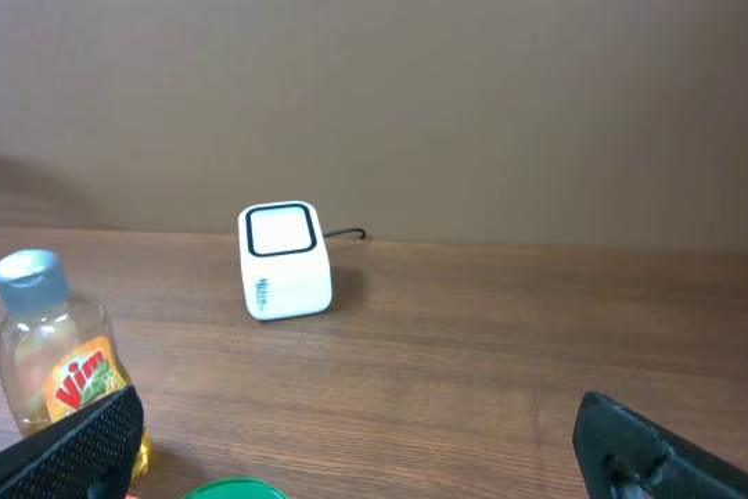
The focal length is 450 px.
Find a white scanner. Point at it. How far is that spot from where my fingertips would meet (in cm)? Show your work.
Where the fingertips would meet: at (357, 413), depth ≈ 9.5 cm
White scanner: at (284, 258), depth ≈ 46.8 cm
Ahead = object depth - fingertip depth = 46.8 - 9.5 = 37.3 cm
Right of the fingertips ≈ -7.6 cm
Down from the fingertips ≈ -2.4 cm
Straight-line distance = √(ahead² + right² + down²) = √(37.3² + (-7.6)² + (-2.4)²) = 38.1 cm
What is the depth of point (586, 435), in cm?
9.0
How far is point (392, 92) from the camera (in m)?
0.563
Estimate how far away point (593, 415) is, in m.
0.088
